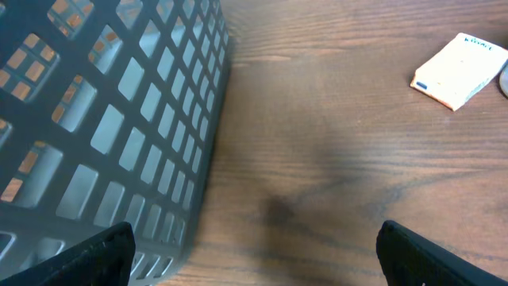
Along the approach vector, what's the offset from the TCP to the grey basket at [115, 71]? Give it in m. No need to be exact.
0.07
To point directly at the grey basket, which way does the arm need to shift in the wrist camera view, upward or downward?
up
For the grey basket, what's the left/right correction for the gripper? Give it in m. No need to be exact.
0.07 to the left
